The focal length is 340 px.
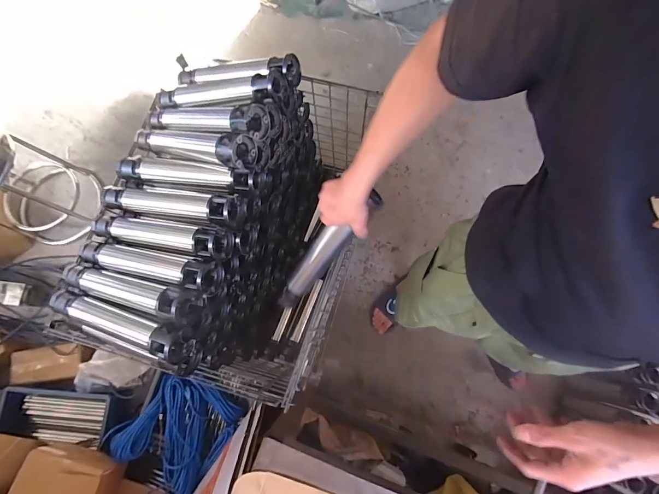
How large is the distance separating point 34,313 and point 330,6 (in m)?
2.045

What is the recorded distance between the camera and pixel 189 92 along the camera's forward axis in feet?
2.875

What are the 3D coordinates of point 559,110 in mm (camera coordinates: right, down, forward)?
(154, -92, 228)

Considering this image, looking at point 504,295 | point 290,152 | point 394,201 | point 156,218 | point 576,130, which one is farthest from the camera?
point 394,201

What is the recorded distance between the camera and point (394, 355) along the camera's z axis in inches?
57.75

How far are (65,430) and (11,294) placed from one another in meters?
0.586

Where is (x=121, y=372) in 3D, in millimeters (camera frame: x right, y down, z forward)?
(-778, 469, 1272)

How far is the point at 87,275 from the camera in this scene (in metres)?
0.791

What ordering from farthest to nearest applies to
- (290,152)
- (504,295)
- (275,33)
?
(275,33)
(290,152)
(504,295)

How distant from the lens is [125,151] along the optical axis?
1679mm

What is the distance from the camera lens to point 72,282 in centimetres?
79.8

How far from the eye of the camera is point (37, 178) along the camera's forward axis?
1.591 m

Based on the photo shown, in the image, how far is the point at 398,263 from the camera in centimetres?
150.9

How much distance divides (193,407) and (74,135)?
1466 millimetres

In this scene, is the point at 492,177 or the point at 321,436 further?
the point at 492,177

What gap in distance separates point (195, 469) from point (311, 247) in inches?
33.57

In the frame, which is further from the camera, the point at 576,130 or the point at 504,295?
the point at 504,295

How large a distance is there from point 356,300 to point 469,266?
3.034ft

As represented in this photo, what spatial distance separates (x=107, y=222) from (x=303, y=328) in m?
0.694

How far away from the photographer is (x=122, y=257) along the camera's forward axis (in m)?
0.780

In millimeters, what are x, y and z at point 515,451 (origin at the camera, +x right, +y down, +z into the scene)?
(236, 260, 431)

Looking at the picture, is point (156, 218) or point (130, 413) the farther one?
point (130, 413)

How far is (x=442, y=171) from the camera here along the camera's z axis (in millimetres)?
1645
